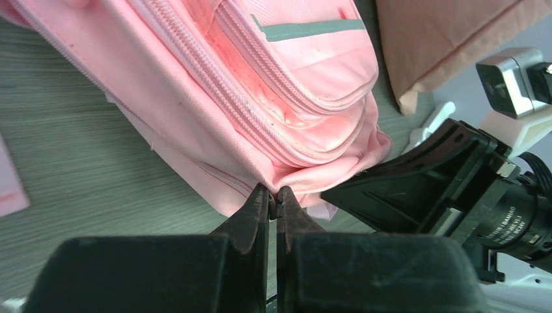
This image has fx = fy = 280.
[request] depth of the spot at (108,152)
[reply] Estimated at 23.0 cm.
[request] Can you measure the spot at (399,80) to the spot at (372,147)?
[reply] Approximately 33.7 cm.
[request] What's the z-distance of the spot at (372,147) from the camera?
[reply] 22.4 cm.
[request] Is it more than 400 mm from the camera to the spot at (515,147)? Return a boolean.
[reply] false
